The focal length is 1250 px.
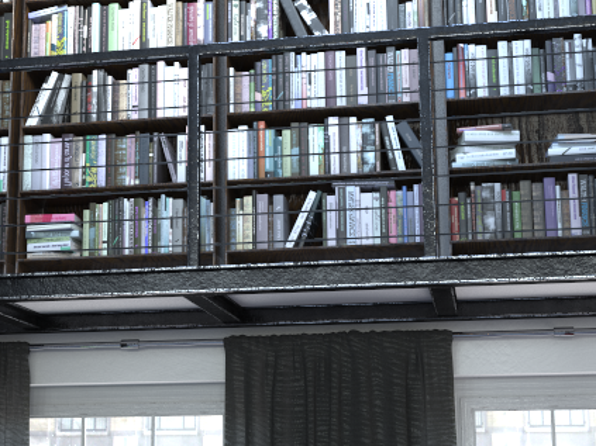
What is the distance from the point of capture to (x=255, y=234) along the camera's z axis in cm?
509

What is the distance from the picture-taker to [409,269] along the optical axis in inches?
169

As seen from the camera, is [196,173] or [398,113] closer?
[196,173]

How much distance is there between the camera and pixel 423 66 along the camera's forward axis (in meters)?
4.42

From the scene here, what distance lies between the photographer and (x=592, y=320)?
5073 millimetres

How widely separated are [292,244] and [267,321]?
1.24 feet

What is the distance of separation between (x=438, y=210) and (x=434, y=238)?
0.91 metres

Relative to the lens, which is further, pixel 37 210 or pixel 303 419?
pixel 37 210

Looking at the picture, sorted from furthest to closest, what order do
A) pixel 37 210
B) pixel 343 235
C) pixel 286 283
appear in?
pixel 37 210
pixel 343 235
pixel 286 283

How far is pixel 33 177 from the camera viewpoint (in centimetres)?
529

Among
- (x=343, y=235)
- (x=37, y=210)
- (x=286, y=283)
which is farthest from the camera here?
(x=37, y=210)

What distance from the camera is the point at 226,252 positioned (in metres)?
5.06

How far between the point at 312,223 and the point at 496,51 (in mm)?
1013

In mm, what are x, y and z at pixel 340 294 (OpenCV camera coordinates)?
(165, 284, 4934)

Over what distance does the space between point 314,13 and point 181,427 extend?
190 centimetres

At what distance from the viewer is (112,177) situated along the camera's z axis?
5.24m

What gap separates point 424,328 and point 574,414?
70 cm

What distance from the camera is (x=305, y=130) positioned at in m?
5.15

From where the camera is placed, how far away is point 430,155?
14.3 ft

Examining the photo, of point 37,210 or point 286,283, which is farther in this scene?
point 37,210

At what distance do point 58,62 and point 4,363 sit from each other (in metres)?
1.43

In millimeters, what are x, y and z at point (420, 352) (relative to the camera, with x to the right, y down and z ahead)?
(493, 524, 5058)

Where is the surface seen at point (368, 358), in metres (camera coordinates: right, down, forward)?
(0.28, 0.55, 5.08)
